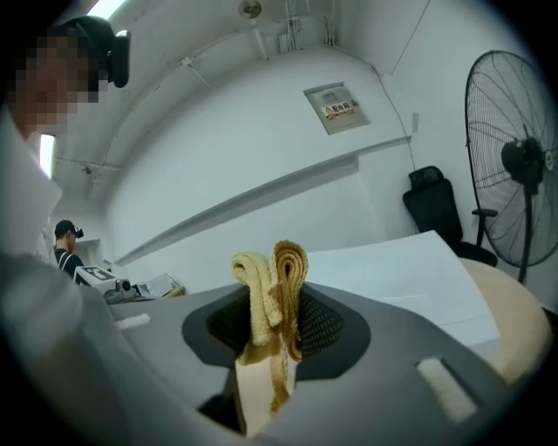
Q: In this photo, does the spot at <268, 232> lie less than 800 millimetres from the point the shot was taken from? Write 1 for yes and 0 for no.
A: 0
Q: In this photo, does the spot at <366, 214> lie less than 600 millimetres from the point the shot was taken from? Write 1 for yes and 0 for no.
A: 0
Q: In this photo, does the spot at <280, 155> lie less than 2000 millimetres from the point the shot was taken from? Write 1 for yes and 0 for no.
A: 1
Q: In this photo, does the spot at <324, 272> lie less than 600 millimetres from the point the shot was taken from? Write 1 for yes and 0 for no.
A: 1
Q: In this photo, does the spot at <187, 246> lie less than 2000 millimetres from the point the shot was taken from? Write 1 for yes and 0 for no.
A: 1
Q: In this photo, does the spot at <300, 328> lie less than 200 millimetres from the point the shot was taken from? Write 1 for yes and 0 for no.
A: 1
